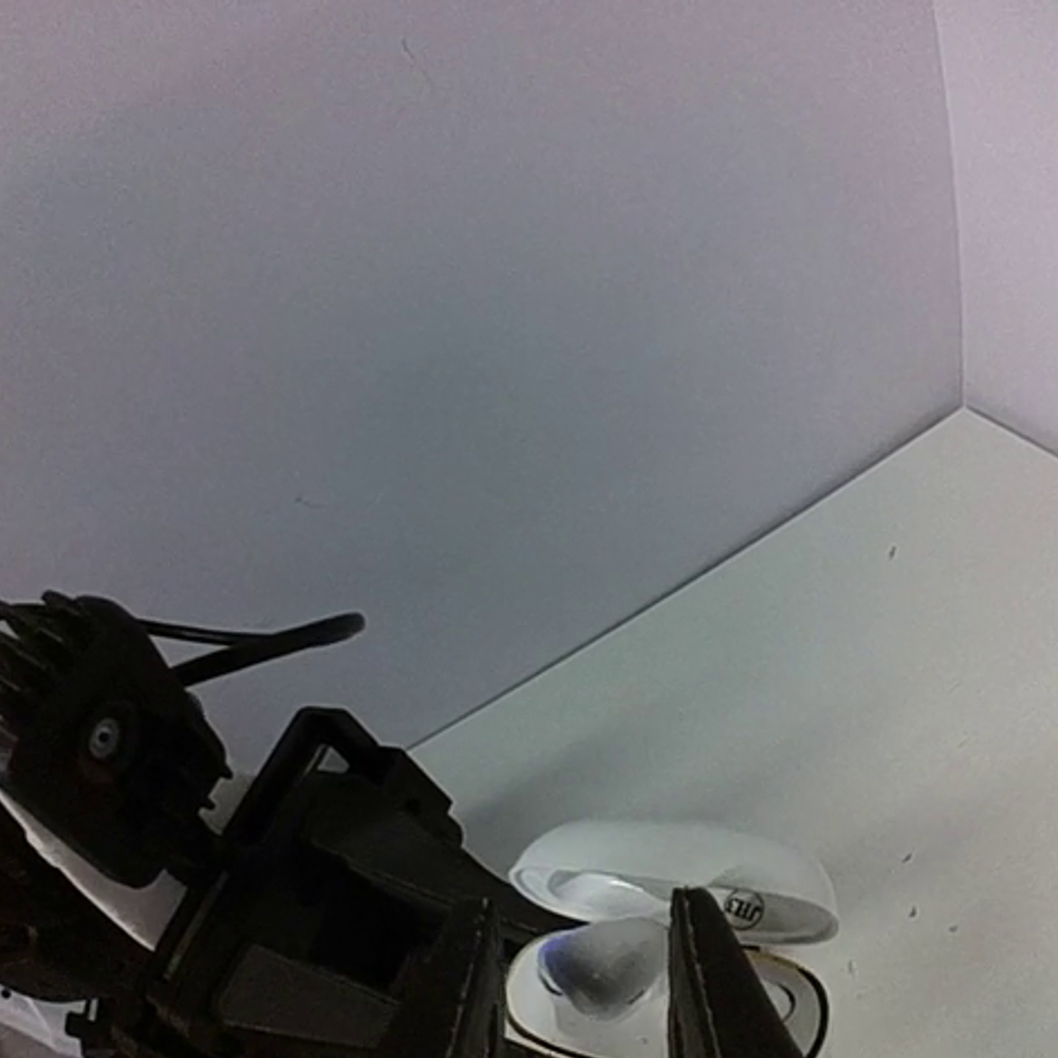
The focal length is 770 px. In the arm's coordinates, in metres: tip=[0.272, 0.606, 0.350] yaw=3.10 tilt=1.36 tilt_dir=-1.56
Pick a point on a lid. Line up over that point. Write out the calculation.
Lid: pixel (590, 873)
Spot straight below the gripper: (617, 971)
Error right in the image: about -0.003 m
Error up in the image: about 0.016 m
Image right, in the arm's axes = (cos(yaw), sin(yaw)) = (cos(3.10), sin(3.10)) = (-0.999, 0.042)
Image up, in the arm's axes = (-sin(yaw), cos(yaw)) = (-0.042, -0.999)
Move = error right * image right + error up * image up = -0.003 * (-0.999, 0.042) + 0.016 * (-0.042, -0.999) = (0.002, -0.016) m
Target = tip + move = (0.272, 0.606) + (0.002, -0.016) = (0.274, 0.590) m
Length of the move = sqrt(0.002^2 + (-0.016)^2) = 0.016 m
Lined up before moving (within 0.02 m)? 0.016 < 0.02, so yes
